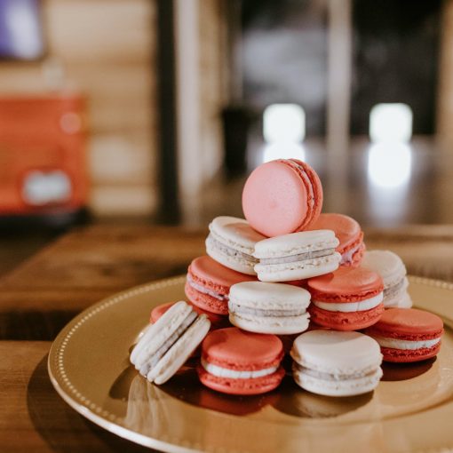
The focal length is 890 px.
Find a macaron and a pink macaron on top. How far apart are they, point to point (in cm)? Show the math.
Macaron: at (336, 362), depth ≈ 45.0 cm
Pink macaron on top: at (282, 197), depth ≈ 50.7 cm
Offset across the image ≈ 8.9 cm
Depth offset = 50.7 − 45.0 = 5.7 cm
Distance = √(offset across the image² + depth offset²) = √(8.9² + 5.7²) = 10.6 cm
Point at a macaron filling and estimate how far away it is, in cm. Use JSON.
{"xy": [297, 257], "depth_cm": 48.7}
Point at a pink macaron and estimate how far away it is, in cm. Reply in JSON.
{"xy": [241, 361], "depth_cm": 44.9}
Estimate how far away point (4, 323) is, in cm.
58.9
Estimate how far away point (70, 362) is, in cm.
47.9
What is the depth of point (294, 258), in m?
0.488
